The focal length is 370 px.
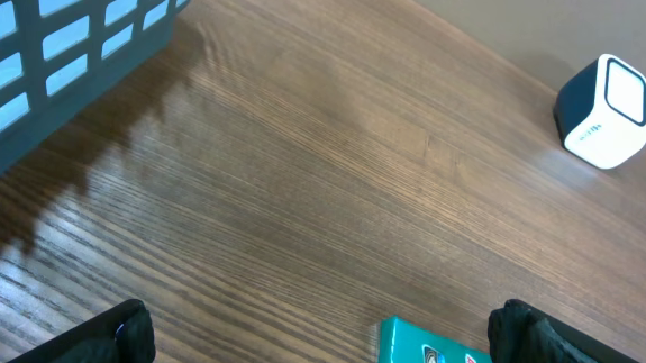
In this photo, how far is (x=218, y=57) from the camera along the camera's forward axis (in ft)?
0.976

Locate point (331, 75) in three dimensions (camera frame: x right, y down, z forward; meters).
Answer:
(0.009, -0.100, 0.348)

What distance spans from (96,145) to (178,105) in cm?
6.1

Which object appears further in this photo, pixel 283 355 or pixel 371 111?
pixel 371 111

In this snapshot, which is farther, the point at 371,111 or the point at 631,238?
the point at 631,238

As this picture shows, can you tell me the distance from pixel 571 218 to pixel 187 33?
1.379 ft

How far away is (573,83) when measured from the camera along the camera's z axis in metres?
0.499

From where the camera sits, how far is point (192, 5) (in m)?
0.322

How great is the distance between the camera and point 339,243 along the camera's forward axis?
24.6 centimetres

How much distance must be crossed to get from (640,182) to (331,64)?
0.489 metres

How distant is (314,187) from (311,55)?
0.503 ft

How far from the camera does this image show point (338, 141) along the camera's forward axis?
0.301 metres

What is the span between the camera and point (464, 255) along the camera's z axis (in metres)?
0.288

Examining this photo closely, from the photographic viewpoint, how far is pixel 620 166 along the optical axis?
51.9 cm

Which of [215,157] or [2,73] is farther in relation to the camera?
[215,157]

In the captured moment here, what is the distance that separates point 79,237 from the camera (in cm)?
18.4

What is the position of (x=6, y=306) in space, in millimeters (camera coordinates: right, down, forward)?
(-138, 54, 157)

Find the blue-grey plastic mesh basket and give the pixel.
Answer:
(45,54)
